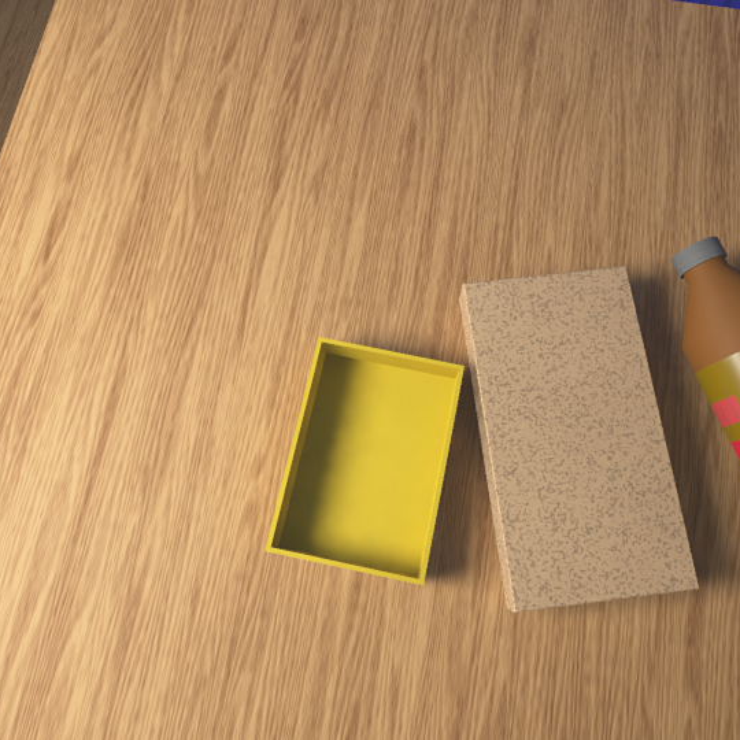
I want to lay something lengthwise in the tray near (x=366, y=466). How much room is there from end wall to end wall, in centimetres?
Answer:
Approximately 12.6cm
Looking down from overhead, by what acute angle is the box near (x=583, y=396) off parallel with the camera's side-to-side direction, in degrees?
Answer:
Approximately 84°
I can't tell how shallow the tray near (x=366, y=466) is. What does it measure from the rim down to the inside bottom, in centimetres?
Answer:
Approximately 2.5cm
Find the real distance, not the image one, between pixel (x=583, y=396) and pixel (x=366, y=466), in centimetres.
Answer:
Approximately 14.1cm
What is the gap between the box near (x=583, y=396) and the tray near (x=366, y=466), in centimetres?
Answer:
Approximately 0.7cm
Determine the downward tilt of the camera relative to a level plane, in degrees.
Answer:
Approximately 75°
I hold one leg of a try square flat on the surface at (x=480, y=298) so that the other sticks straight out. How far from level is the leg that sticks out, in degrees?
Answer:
Approximately 90°
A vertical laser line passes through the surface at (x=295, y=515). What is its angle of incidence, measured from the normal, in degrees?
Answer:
Approximately 1°
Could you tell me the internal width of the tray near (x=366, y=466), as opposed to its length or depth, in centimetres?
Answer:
Approximately 8.8cm
